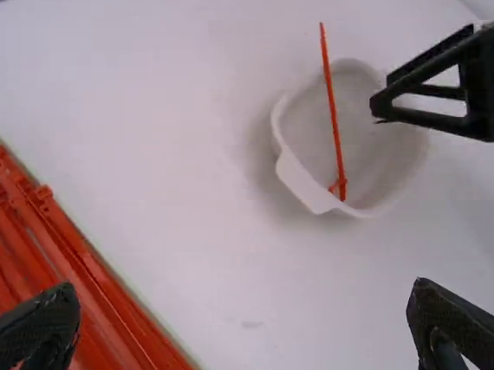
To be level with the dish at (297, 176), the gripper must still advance 18.2 cm.
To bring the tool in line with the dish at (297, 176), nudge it right.
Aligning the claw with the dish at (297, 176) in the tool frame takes 4.5 cm to the right and 5.1 cm down.
